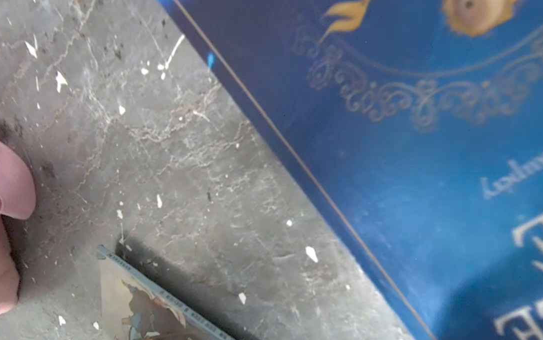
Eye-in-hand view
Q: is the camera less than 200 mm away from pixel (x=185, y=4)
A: yes
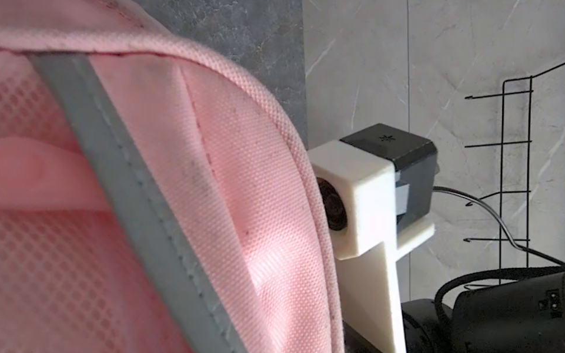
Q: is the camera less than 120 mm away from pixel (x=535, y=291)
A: no
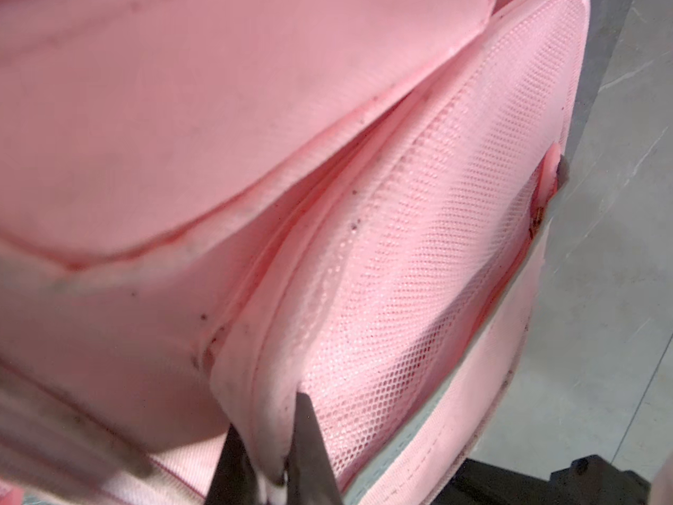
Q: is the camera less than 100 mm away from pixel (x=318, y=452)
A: yes
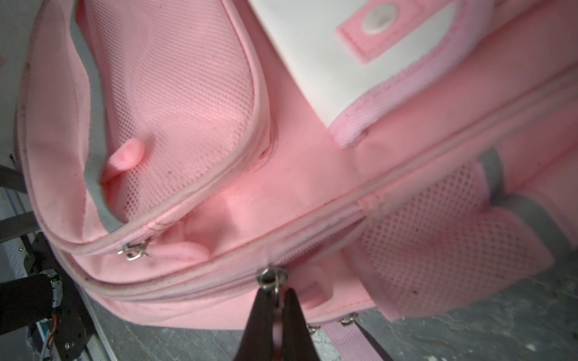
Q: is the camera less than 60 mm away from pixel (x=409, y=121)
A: no
